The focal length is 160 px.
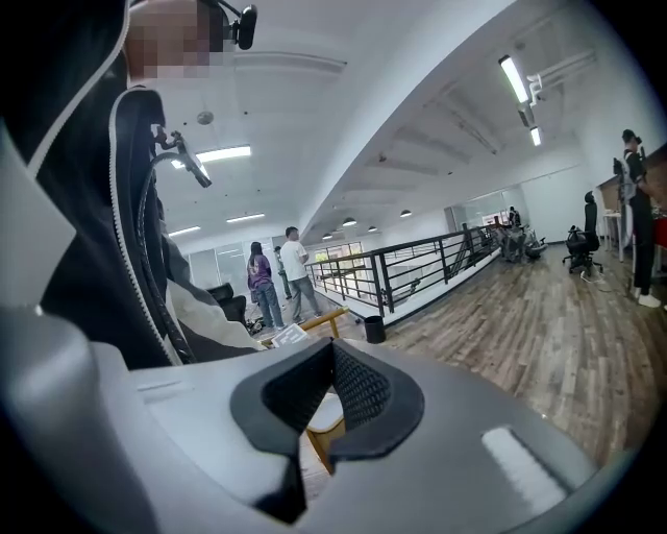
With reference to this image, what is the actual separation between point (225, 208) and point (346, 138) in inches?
198.20

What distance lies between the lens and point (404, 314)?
1.979 meters

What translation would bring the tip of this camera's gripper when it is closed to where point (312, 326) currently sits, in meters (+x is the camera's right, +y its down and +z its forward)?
(-0.081, 0.216, 0.479)

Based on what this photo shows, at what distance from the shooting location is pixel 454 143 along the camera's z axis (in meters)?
3.234

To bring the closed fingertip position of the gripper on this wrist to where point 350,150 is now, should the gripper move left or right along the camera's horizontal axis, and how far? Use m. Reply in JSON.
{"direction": "right", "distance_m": 0.213}

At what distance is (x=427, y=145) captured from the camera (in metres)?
3.426

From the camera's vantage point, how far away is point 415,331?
1.618 m

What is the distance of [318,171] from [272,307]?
9.143 ft

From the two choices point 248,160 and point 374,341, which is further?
point 248,160

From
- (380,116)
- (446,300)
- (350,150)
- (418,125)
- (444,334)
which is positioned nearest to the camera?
(380,116)

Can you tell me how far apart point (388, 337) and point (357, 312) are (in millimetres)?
861

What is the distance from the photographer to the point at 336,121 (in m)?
1.920

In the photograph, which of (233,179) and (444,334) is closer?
(444,334)

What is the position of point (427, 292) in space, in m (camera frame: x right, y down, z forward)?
(1.628, 0.591, 2.474)

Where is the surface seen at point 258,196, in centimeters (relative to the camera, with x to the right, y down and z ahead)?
(-255.0, -210.0, 482.2)

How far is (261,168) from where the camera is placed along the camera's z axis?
342.7 centimetres

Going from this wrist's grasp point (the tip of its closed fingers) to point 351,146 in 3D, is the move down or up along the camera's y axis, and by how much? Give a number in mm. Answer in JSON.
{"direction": "up", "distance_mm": 1455}

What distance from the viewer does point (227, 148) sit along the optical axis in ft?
5.455

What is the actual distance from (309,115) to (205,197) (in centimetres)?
383.9

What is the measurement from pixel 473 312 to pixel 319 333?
2111mm

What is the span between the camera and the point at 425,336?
1.449 m

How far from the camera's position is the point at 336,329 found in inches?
24.86

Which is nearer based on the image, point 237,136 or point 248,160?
point 237,136

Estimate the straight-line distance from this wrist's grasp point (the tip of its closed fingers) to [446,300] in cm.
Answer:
273.3

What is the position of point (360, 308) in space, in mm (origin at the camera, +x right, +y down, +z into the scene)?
(444, 856, 2628)

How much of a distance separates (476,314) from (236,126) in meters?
4.596

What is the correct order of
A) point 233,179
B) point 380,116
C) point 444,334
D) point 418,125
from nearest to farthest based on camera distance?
point 380,116, point 444,334, point 418,125, point 233,179
